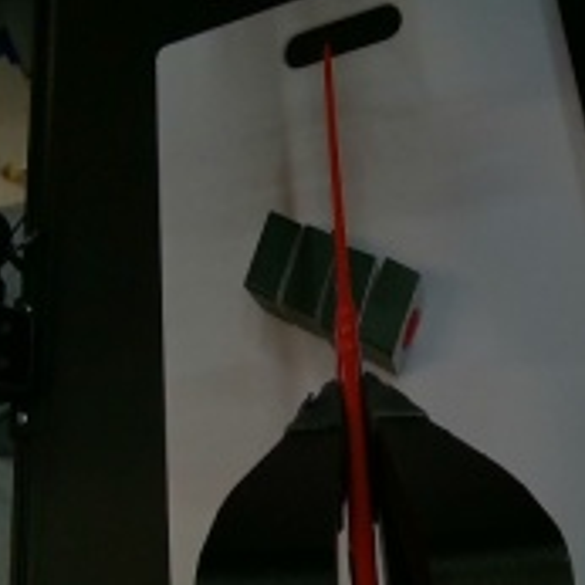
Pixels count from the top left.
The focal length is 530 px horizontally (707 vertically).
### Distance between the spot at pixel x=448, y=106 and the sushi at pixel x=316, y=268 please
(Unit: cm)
The distance separating the spot at pixel x=448, y=106 and the sushi at pixel x=316, y=268 is roughly 12.7 cm.

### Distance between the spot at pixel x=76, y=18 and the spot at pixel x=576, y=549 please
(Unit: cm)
The distance separating the spot at pixel x=76, y=18 and the spot at pixel x=576, y=549 is roughly 46.4 cm.

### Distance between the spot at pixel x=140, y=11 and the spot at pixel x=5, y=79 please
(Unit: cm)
The distance separating the spot at pixel x=140, y=11 and the spot at pixel x=5, y=79 is roughly 84.0 cm.

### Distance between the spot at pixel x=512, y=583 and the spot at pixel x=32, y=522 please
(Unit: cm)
The distance separating the spot at pixel x=512, y=583 and the spot at pixel x=32, y=522 is roughly 35.2 cm.

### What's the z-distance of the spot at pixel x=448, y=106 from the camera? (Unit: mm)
The spot at pixel x=448, y=106 has a depth from the camera of 338 mm.

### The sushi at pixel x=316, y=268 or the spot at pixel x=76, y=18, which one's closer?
In the comparison between the spot at pixel x=76, y=18 and the sushi at pixel x=316, y=268, the closer to the camera is the sushi at pixel x=316, y=268.

